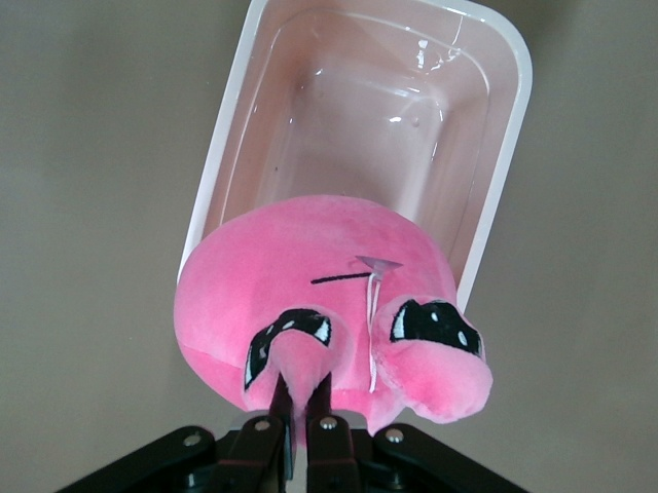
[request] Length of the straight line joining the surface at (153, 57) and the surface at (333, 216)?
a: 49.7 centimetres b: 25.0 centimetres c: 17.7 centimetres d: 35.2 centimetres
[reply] d
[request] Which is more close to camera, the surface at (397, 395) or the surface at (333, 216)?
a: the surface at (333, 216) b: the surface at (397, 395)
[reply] b
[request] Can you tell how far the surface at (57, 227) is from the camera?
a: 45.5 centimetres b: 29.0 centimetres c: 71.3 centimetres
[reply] a
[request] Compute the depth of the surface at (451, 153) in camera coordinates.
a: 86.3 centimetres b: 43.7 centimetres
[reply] b
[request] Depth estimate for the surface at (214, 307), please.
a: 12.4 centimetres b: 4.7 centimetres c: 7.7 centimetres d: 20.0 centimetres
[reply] d
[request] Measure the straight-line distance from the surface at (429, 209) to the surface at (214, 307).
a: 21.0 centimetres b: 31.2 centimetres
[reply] b
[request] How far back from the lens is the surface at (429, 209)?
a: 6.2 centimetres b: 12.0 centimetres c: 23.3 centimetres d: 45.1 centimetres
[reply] d
